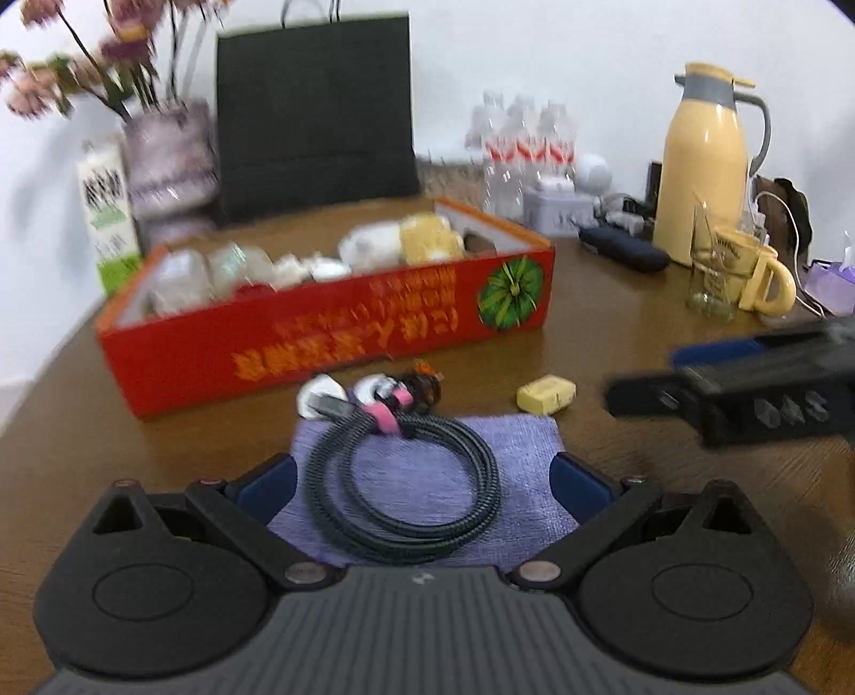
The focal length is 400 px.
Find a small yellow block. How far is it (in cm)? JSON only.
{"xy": [544, 396], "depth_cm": 21.9}
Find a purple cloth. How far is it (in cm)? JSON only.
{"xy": [417, 481], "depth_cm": 18.1}
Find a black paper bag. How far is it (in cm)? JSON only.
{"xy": [313, 105], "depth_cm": 40.6}
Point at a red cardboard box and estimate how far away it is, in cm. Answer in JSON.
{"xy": [245, 344], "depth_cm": 22.5}
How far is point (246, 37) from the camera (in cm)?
33.6
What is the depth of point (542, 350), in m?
0.289
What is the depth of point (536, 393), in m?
0.223
